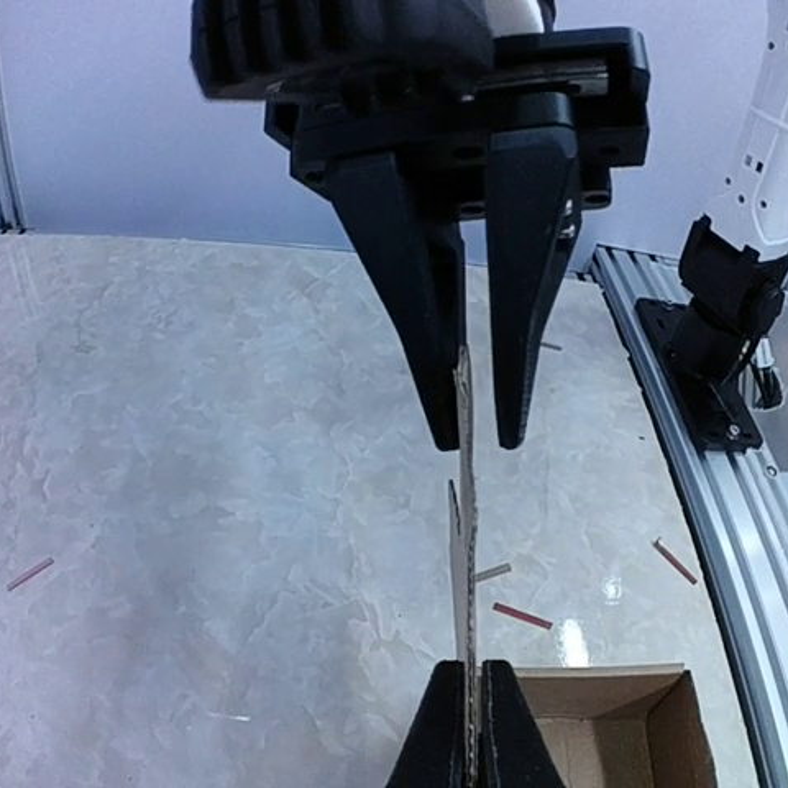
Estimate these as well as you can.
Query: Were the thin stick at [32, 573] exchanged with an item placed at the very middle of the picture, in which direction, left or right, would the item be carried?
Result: left
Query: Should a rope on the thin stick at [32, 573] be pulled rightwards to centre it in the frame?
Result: yes
